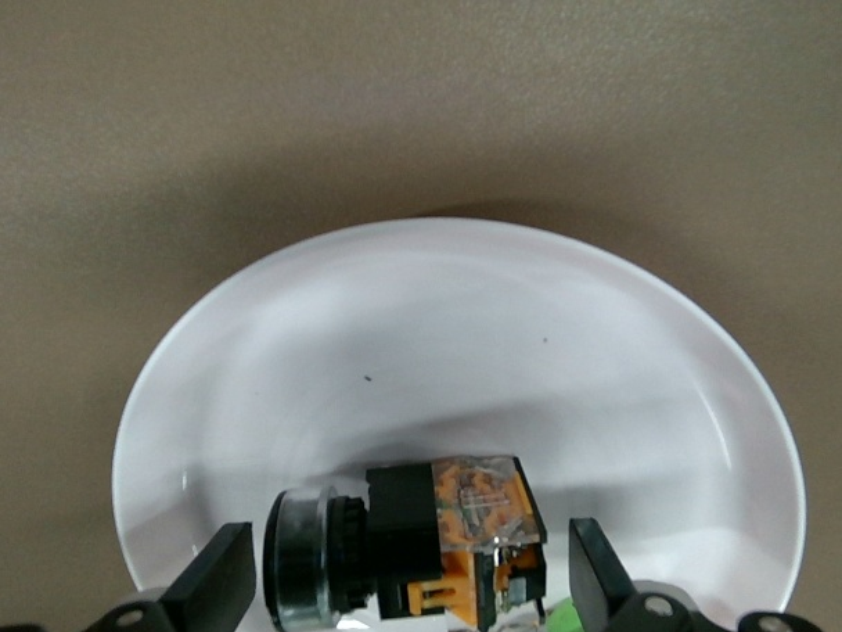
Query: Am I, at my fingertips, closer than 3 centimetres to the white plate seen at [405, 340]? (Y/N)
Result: N
